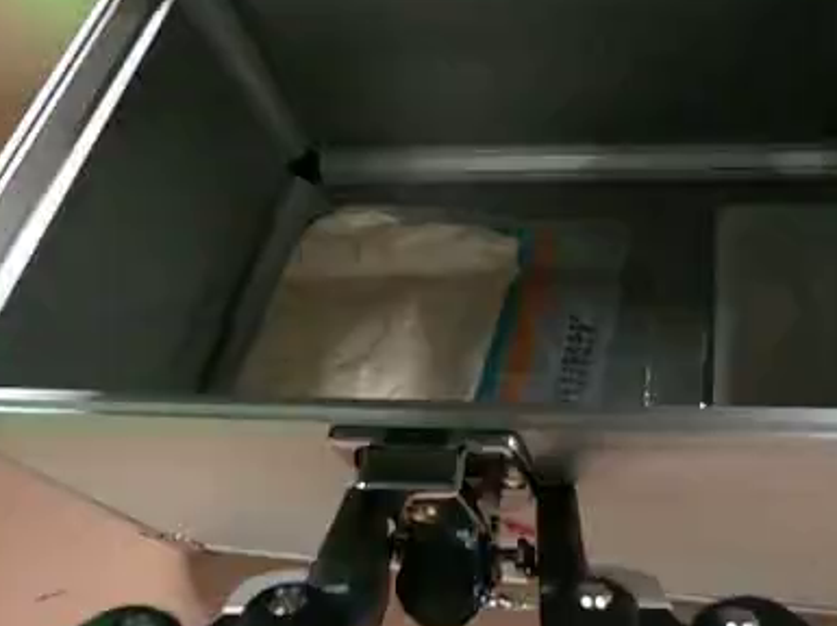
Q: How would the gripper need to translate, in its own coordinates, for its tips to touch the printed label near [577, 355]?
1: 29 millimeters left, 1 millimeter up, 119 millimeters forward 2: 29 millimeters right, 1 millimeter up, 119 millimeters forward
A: 2
